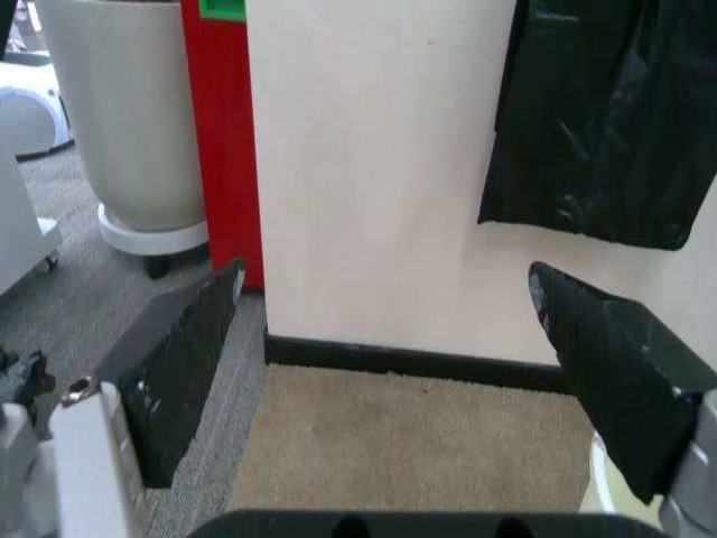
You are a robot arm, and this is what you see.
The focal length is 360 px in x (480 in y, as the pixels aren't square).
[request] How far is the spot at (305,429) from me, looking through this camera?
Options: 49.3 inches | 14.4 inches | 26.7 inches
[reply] 26.7 inches
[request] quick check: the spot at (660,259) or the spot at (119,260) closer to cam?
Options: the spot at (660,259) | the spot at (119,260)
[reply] the spot at (660,259)
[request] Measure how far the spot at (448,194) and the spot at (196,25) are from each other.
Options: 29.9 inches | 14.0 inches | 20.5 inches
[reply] 20.5 inches
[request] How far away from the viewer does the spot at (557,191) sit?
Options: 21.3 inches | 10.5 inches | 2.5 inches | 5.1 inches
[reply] 21.3 inches
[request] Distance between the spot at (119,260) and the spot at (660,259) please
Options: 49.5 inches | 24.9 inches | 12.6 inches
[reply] 49.5 inches
